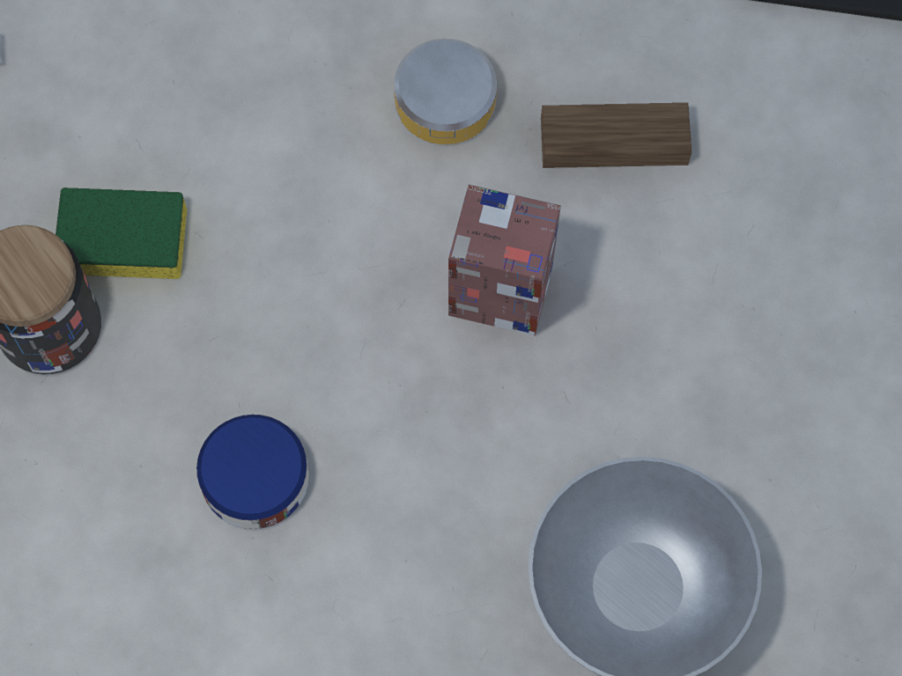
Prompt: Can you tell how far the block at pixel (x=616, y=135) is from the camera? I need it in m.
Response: 1.69 meters

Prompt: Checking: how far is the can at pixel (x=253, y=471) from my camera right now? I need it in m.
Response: 1.58 meters

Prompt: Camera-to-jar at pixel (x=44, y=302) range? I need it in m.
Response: 1.54 meters

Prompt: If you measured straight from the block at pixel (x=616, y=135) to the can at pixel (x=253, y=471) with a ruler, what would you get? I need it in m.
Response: 0.41 meters

